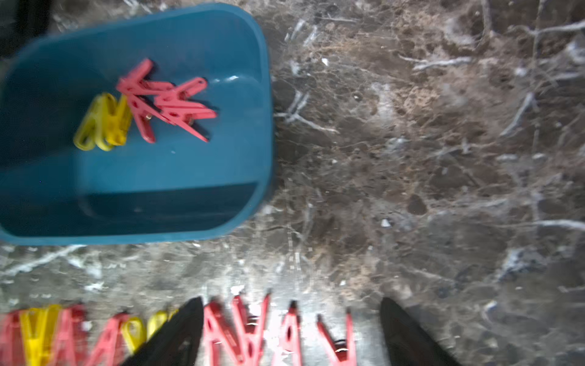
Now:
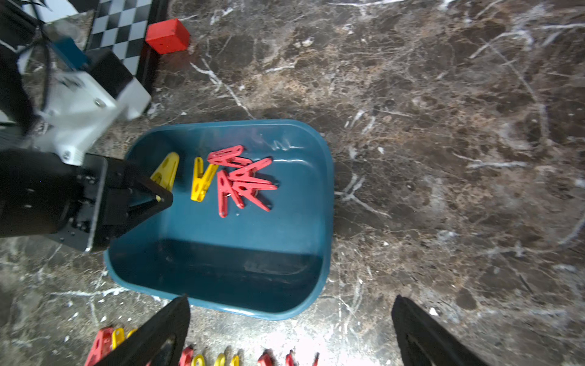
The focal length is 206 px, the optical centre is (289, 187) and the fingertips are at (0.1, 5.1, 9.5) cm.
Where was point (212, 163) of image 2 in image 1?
[124, 93]
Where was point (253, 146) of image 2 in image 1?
[178, 65]
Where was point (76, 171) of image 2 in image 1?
out of view
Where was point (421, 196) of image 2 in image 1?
[368, 105]
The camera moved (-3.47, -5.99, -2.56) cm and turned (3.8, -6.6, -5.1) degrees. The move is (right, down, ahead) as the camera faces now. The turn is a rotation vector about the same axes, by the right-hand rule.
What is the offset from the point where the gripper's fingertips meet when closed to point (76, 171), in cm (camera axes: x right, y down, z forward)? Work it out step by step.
In image 1: out of view, so can't triangulate
Estimated depth ≈ 15.3 cm
Right of the camera = (x − centre x) × depth ÷ focal length = (76 − 289) × 15.3 ÷ 206 = -15.8 cm
Down from the camera = (y − centre y) × depth ÷ focal length = (171 − 187) × 15.3 ÷ 206 = -1.2 cm
Offset = (right, down, depth) − fingertips = (-15.8, -1.2, 15.3) − (0.1, 5.1, 9.5) = (-15.9, -6.3, 5.8) cm
Between the fingers? no
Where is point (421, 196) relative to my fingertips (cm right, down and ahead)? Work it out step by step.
In image 1: (368, 105)
Lens distortion: small, but non-square pixels can throw off triangulation
Estimated depth ≈ 21.6 cm
Right of the camera ≈ 13.9 cm
Down from the camera ≈ 0.8 cm
Offset = (right, down, depth) − fingertips = (13.9, 0.8, 21.6) − (0.1, 5.1, 9.5) = (13.8, -4.3, 12.1) cm
Between the fingers? no
